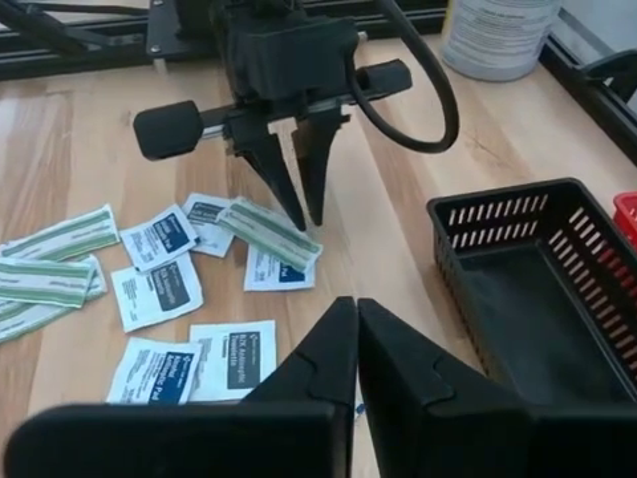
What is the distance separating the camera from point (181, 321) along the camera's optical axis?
29.0 cm

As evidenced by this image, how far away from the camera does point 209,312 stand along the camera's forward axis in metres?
0.29

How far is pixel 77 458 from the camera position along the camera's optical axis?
1.41 inches

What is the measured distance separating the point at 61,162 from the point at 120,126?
63mm

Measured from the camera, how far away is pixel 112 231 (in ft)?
1.09

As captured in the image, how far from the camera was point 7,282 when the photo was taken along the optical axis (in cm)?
30.3

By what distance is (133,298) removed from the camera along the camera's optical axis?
0.30 m

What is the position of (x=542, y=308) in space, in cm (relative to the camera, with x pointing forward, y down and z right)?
(29.6, 4.8, 15.3)

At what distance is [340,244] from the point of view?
330 millimetres

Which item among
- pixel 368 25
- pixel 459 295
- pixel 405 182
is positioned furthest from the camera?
pixel 368 25

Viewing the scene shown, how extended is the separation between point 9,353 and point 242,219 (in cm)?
17.9

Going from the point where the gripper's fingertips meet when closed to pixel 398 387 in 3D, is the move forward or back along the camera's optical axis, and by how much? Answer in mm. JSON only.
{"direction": "back", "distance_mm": 39}

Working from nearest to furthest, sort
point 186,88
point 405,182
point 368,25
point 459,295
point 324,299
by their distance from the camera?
point 459,295 < point 324,299 < point 405,182 < point 186,88 < point 368,25

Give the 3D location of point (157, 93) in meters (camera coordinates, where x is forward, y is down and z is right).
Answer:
(0.444, -0.151, -0.167)

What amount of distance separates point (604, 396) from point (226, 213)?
286 millimetres

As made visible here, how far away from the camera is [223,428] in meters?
0.04

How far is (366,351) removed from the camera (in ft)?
0.29

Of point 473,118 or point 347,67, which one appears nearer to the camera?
point 347,67

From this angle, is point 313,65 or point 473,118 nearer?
point 313,65

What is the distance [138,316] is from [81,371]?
0.05 meters

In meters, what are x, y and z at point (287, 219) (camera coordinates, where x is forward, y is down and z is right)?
(0.341, -0.015, -0.025)

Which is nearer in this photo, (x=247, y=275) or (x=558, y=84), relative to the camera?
(x=247, y=275)

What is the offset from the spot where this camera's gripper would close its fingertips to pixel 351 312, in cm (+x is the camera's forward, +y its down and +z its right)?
(-1.4, -0.2, -0.2)

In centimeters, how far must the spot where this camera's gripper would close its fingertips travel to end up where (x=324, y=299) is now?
19.5

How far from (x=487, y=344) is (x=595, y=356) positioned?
93mm

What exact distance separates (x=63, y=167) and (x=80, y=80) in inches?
5.39

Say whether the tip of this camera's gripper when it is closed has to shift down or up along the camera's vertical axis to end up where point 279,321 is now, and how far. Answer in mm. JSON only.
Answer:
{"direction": "down", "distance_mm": 37}
